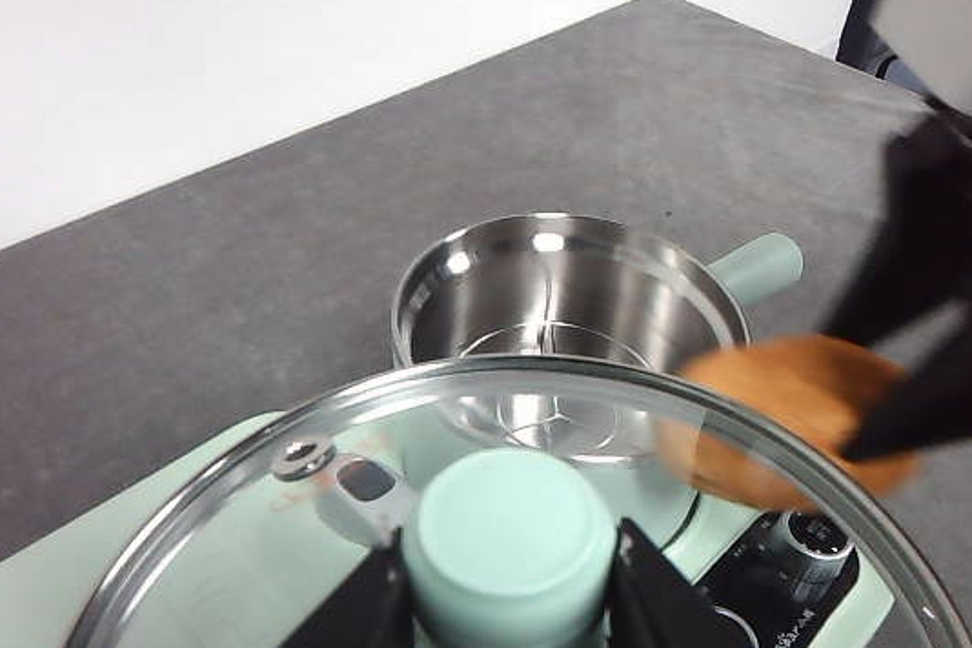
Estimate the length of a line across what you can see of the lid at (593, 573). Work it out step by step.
Physical size ≈ 14.7 cm
Endpoints: (110, 573), (929, 573)
Size in pixels = 929 - 110 = 819 px
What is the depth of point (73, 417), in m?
0.48
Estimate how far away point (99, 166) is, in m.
0.60
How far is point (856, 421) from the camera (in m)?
0.24
